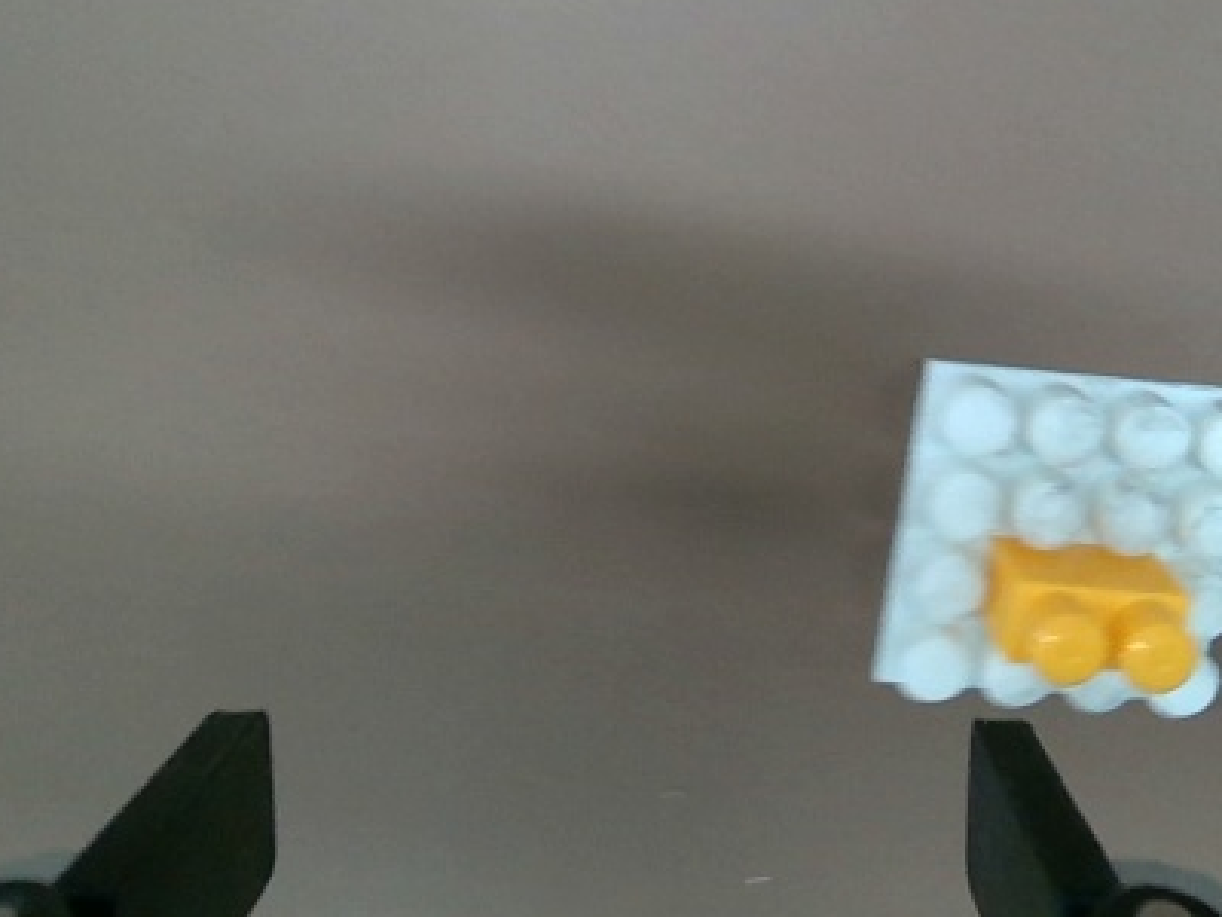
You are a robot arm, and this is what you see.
Quick check: width of the yellow block? Somewhere near 0.067 m.
Give me the depth of the yellow block. Somewhere near 0.397 m.
